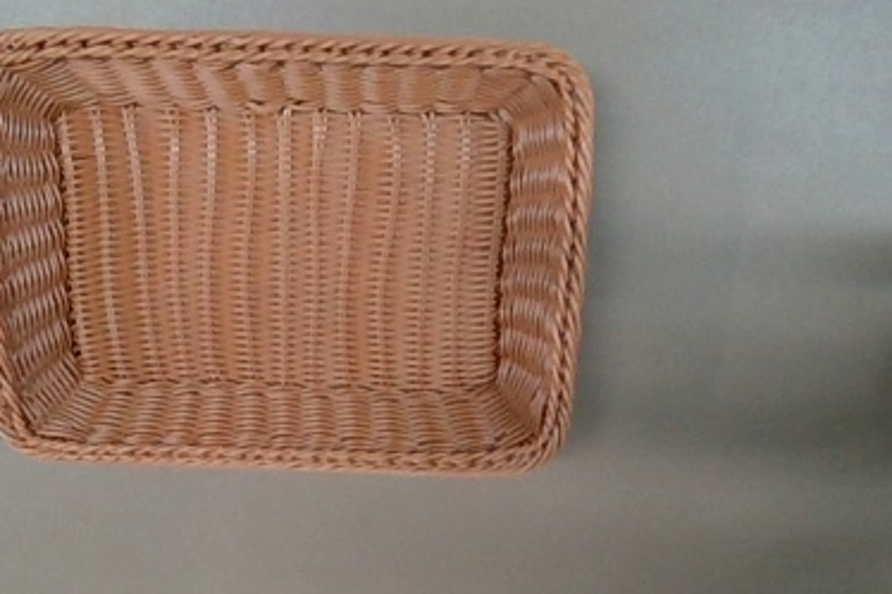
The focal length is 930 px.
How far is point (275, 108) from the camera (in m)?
0.55
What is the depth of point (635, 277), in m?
0.59
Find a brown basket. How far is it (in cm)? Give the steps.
Location: (263, 249)
Endpoints: (266, 464), (279, 35)
Apparent size = √((279 - 266)² + (464 - 35)²) = 429 px
Physical size ≈ 24.2 cm
Depth = focal length · physical size / apparent size = 930 · 24.2 / 429 = 52.5 cm
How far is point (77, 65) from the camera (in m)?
0.51
